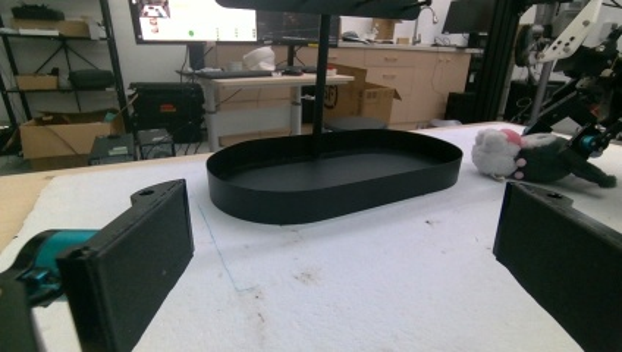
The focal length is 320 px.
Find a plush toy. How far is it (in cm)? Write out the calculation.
Location: (531, 157)
Endpoints: (542, 181), (546, 134)
Apparent size = √((546 − 542)² + (181 − 134)²) = 47 px
Physical size ≈ 5.2 cm
Distance = focal length × physical size / apparent size = 320 × 5.2 / 47 = 35.4 cm
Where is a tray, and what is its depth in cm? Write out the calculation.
Location: (294, 179)
Endpoints: (210, 188), (460, 163)
Apparent size = √((460 − 210)² + (188 − 163)²) = 251 px
Physical size ≈ 25.4 cm
Distance = focal length × physical size / apparent size = 320 × 25.4 / 251 = 32.4 cm
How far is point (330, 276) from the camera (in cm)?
20.5
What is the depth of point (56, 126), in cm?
197.3
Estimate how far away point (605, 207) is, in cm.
30.9
